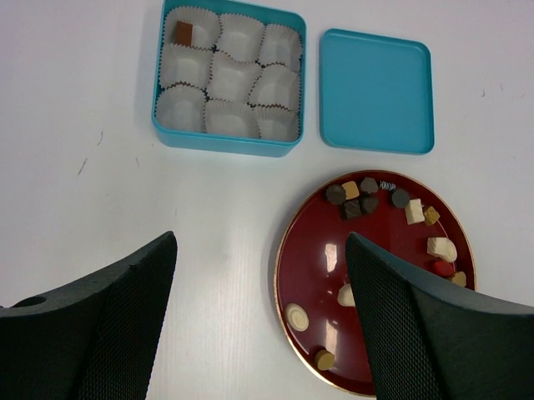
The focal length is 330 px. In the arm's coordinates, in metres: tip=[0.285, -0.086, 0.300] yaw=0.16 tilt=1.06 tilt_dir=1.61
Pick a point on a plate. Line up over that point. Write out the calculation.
Plate: pixel (310, 271)
Where the gripper would land: (216, 252)
Error right in the picture: about 0.127 m
Error up in the picture: about -0.025 m
Picture right, in the arm's axes = (cos(yaw), sin(yaw)) = (cos(0.16), sin(0.16)) = (0.987, 0.159)
Picture up, in the arm's axes = (-sin(yaw), cos(yaw)) = (-0.159, 0.987)
Move = error right * picture right + error up * picture up = 0.127 * (0.987, 0.159) + (-0.025) * (-0.159, 0.987) = (0.129, -0.004) m
Target = tip + move = (0.285, -0.086) + (0.129, -0.004) = (0.414, -0.090) m
Distance to move = sqrt(0.129^2 + (-0.004)^2) = 0.129 m
Lined up before the move (within 0.02 m)? 0.129 >= 0.02, so no
